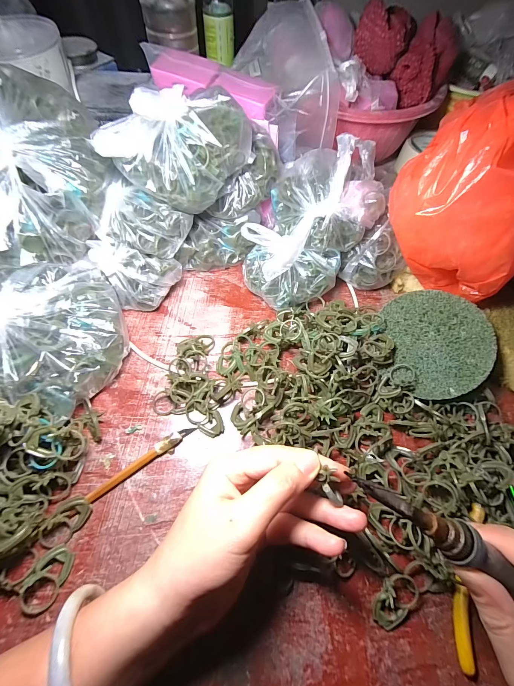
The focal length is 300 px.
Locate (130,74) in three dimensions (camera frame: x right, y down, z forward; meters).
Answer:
(-0.187, -0.398, 0.441)

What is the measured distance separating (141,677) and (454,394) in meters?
0.303

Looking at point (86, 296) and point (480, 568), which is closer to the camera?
point (480, 568)

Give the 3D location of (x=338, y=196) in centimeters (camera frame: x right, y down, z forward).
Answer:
(8.3, -15.0, 30.4)

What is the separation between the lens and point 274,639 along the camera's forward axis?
0.688 feet

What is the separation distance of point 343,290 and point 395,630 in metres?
0.315

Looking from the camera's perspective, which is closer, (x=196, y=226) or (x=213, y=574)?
(x=213, y=574)

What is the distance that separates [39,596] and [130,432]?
0.123 meters

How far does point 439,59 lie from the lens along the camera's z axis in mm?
392

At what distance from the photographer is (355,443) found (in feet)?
0.892

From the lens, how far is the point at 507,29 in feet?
1.473

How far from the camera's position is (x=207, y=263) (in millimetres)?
358

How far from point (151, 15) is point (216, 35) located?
0.101m

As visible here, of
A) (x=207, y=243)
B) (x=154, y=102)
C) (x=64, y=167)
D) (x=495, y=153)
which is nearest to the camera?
(x=495, y=153)

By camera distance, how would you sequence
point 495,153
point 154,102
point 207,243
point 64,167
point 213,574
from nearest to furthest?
point 213,574
point 495,153
point 154,102
point 64,167
point 207,243

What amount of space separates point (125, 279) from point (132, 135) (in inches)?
5.10

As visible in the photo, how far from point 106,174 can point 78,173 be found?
30 mm

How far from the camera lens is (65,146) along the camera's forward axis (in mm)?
272

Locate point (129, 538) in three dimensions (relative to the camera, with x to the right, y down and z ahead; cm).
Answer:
(-10.1, 15.4, 23.4)

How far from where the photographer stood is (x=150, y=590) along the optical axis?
0.524ft

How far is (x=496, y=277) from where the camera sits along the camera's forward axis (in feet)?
0.867

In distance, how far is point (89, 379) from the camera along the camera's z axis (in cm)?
26.6
